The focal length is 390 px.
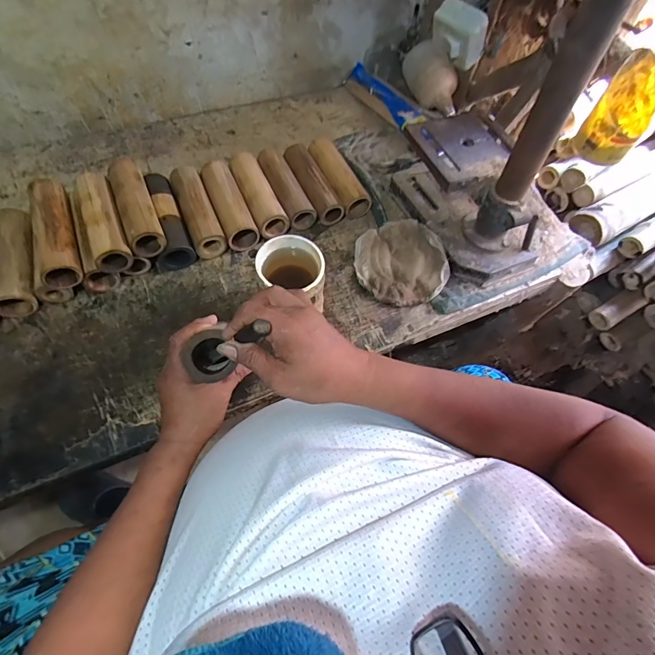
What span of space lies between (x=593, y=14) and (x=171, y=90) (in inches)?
30.08

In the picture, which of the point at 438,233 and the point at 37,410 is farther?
the point at 438,233

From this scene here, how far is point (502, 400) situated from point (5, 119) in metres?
0.993

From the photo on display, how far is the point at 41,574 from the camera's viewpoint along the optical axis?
472mm

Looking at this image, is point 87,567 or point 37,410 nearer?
point 87,567

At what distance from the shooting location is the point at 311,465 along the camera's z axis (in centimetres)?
32.1

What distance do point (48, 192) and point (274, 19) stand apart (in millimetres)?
557

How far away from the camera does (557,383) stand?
1173mm

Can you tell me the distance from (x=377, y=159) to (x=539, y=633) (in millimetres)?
804

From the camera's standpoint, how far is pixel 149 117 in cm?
85.6

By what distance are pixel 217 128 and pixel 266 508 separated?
829 mm

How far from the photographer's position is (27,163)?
756mm

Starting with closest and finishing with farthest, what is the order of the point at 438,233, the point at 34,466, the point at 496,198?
the point at 34,466, the point at 496,198, the point at 438,233

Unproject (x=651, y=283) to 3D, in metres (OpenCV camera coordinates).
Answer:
(0.625, -0.084, 0.755)

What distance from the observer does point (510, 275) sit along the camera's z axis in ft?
2.211

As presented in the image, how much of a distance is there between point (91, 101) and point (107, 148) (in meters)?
0.089

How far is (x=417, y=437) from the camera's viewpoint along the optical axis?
13.91 inches

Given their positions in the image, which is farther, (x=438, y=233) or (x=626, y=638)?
(x=438, y=233)

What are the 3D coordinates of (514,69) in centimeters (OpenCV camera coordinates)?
(35.6, -49.0, 74.3)

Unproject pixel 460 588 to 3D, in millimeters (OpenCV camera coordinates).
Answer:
(78, 154, 231)

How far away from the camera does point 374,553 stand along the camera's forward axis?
25.9 centimetres

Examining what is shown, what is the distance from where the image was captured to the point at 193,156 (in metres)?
0.810

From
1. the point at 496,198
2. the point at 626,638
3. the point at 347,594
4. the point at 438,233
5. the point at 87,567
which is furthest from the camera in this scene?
the point at 438,233
